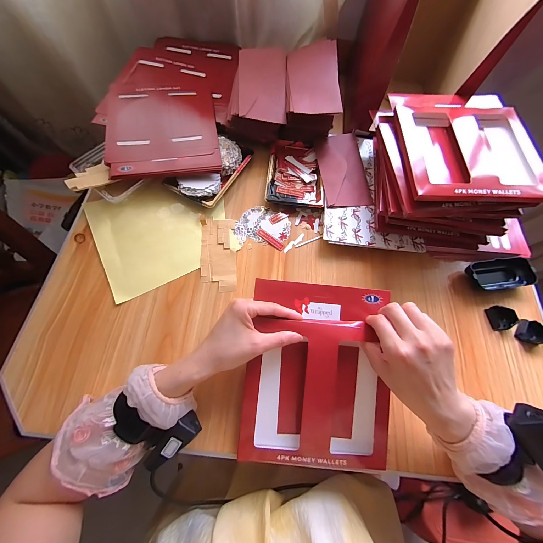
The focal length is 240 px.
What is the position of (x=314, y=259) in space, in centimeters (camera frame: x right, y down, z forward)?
(7.8, -2.2, 42.8)

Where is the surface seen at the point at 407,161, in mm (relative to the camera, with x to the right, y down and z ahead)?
(206, -168, 357)

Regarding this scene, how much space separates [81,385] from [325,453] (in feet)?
1.15

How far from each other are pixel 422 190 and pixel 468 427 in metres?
0.29

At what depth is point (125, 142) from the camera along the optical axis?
44.4 cm

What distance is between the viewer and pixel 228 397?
340mm

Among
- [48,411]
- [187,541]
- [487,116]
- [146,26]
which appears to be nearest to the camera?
[187,541]

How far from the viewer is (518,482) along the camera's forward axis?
24.7 centimetres

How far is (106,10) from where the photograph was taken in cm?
56.4

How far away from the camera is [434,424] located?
0.26 m

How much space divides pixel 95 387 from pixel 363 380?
1.241 ft

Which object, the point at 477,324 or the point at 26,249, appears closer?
the point at 477,324

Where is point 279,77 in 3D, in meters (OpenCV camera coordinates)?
(0.016, -0.391, 0.474)

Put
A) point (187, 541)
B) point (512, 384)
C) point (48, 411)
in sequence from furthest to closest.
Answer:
point (512, 384), point (48, 411), point (187, 541)

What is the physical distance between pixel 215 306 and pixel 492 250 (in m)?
0.51

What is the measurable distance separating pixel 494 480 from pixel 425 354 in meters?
0.16

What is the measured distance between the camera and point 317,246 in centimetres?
43.6

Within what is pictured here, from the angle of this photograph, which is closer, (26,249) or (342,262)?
(342,262)

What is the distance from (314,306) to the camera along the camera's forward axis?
0.33 metres

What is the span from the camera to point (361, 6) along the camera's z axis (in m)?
0.51

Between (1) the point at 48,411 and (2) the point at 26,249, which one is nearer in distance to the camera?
(1) the point at 48,411

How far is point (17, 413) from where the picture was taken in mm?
319

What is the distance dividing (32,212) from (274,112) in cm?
101.1
